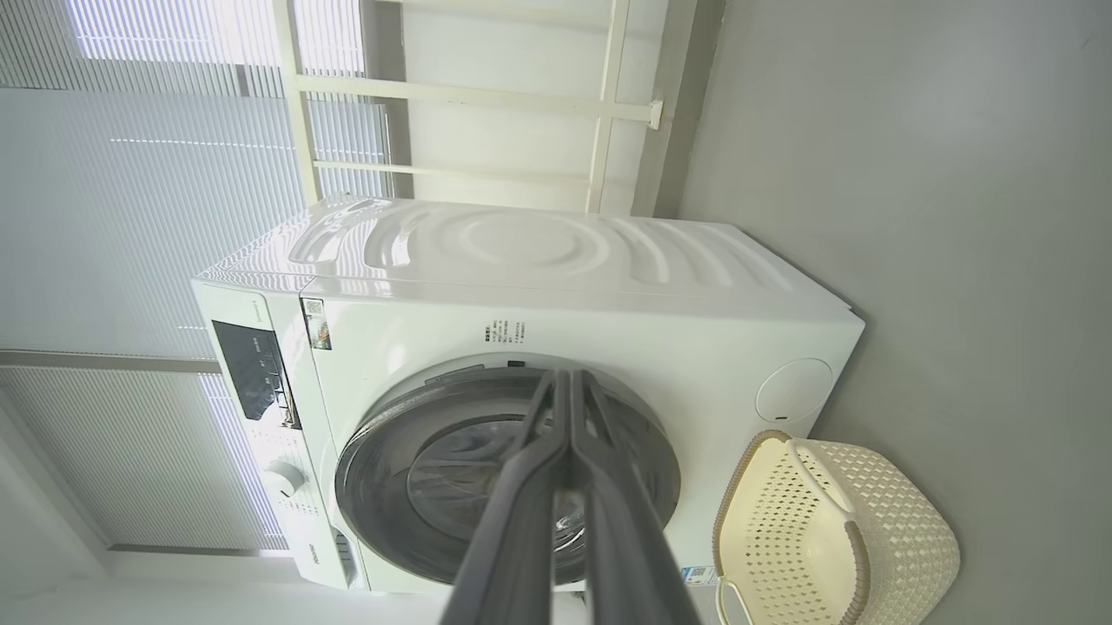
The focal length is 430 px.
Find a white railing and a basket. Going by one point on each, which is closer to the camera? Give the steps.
White railing: pixel (604, 109), depth ≈ 113.0 cm
Basket: pixel (820, 497), depth ≈ 41.5 cm
Comparison: 41.5 < 113.0
Closer: basket
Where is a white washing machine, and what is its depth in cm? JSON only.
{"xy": [400, 311], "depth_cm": 47.1}
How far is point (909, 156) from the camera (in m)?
0.496
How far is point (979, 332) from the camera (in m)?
0.405
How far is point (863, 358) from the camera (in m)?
0.554
